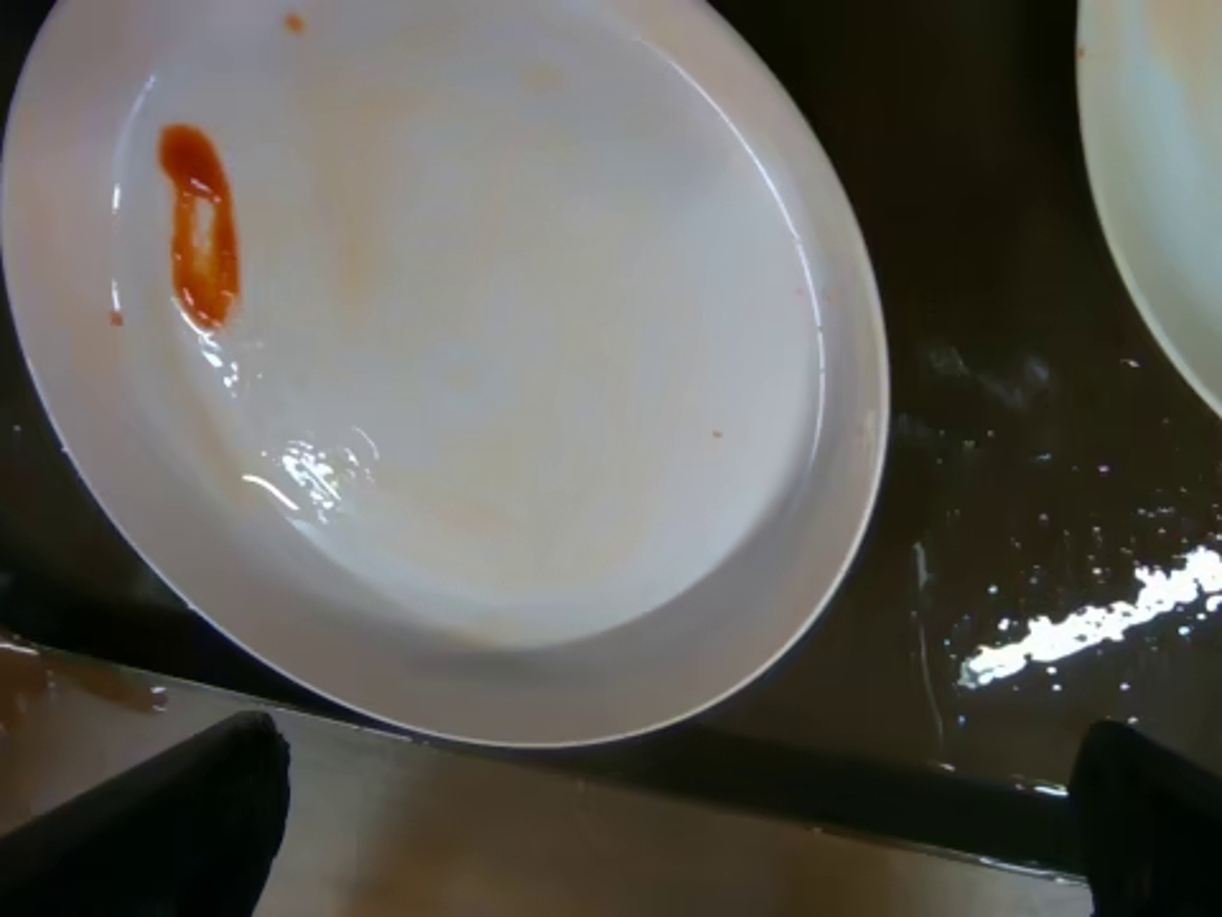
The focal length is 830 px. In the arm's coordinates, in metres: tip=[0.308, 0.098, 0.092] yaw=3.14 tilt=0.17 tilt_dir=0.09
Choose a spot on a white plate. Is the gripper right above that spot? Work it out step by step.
White plate: pixel (492, 475)
Spot straight below the gripper: (752, 423)
Gap right in the image ≈ -0.063 m
Gap up in the image ≈ -0.019 m
Image right, in the arm's axes = (cos(yaw), sin(yaw)) = (cos(3.14), sin(3.14)) = (-1.000, 0.002)
Image up, in the arm's axes = (-sin(yaw), cos(yaw)) = (-0.002, -1.000)
Move = gap right * image right + gap up * image up = -0.063 * (-1.000, 0.002) + (-0.019) * (-0.002, -1.000) = (0.063, 0.019) m
Goal = tip + move = (0.308, 0.098) + (0.063, 0.019) = (0.371, 0.117) m
Length of the move = sqrt(0.063^2 + 0.019^2) = 0.066 m
Lined up (within 0.02 m)? 0.066 >= 0.02, so no
